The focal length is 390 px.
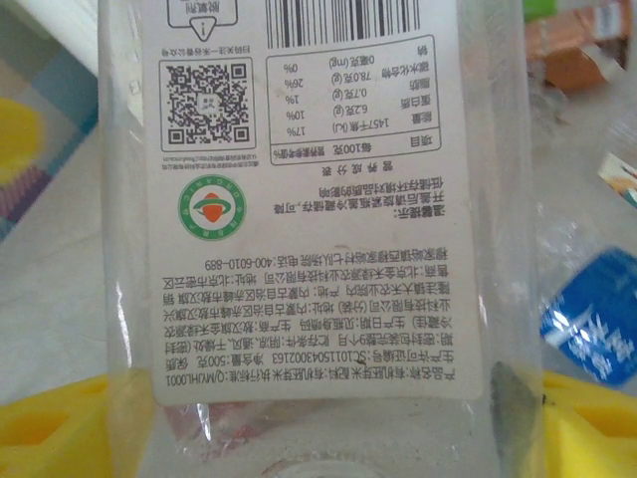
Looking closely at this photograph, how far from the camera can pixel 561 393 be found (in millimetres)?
73

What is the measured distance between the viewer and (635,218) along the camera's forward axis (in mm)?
264

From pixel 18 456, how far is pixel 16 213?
25.65 inches

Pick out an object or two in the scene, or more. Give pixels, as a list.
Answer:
- clear white-labelled bottle (318, 249)

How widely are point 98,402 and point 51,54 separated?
0.672 meters

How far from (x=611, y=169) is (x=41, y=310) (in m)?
0.531

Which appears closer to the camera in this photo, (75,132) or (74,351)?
(74,351)

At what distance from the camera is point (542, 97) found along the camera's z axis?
0.973 ft

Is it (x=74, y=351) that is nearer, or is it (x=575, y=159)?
(x=575, y=159)

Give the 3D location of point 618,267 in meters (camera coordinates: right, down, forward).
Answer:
(0.155, 0.014, 0.197)

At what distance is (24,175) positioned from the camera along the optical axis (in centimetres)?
57.1

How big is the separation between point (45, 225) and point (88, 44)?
239 millimetres

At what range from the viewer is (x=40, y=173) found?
58.8 cm

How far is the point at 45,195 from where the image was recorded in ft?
1.734

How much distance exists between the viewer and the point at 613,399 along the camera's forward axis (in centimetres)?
7.1

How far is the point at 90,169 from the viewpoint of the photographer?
1.716 feet

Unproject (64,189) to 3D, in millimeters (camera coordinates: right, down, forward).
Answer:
(-335, -68, 520)

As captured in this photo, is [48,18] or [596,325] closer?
[596,325]
